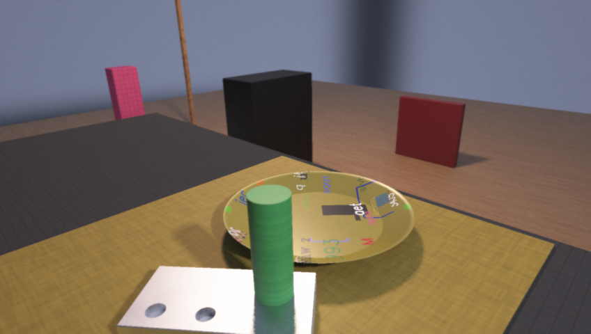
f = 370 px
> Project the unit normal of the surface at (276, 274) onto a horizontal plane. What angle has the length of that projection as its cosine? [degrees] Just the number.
0
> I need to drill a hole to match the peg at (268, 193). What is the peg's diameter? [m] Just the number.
0.025
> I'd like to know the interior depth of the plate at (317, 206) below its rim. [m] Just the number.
0.014
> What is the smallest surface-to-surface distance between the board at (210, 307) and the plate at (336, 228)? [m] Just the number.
0.010
